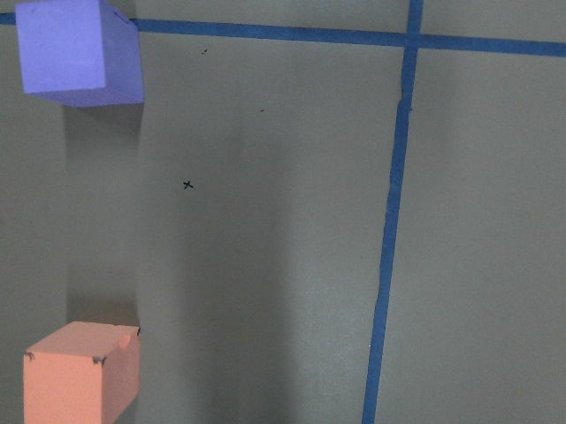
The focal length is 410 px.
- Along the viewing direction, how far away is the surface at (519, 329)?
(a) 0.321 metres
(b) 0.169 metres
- a
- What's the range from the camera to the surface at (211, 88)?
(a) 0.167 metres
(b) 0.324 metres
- b
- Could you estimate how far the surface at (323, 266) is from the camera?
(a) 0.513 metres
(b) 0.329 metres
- b
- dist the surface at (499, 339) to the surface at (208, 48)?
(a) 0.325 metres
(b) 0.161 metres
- a
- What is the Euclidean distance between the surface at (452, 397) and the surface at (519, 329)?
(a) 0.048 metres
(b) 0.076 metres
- b
